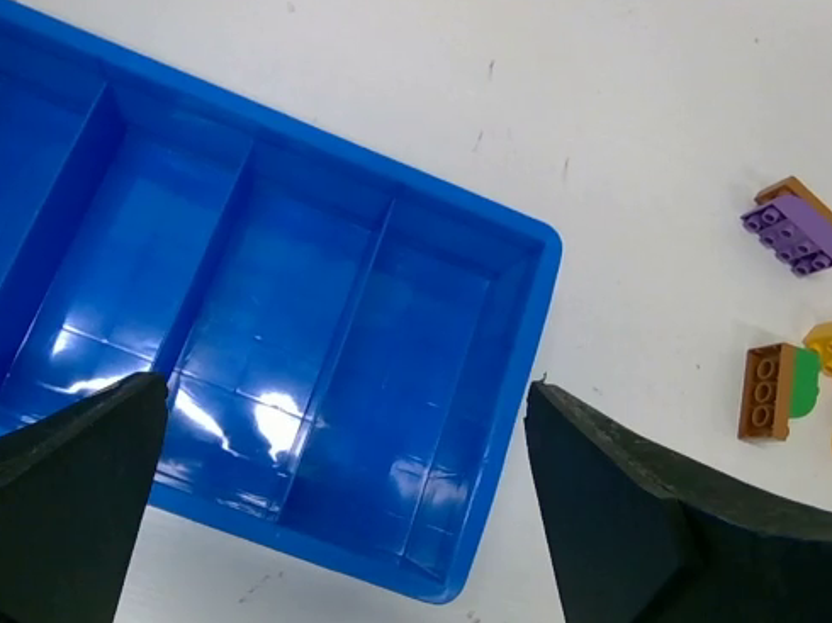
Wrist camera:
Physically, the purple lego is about 6.3 cm in length.
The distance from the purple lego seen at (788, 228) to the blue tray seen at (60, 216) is 46.0 cm.
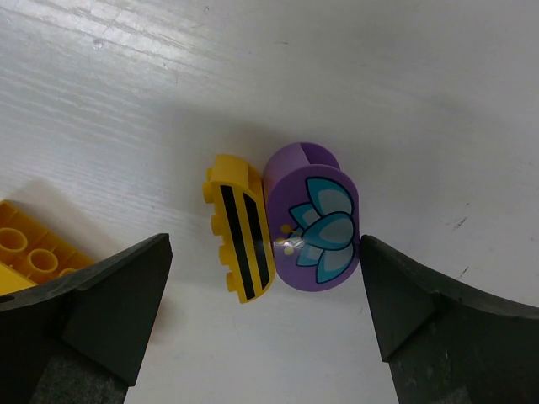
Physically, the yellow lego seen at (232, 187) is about 6.7 cm in length.
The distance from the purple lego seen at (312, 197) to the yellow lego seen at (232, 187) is 3.1 cm.
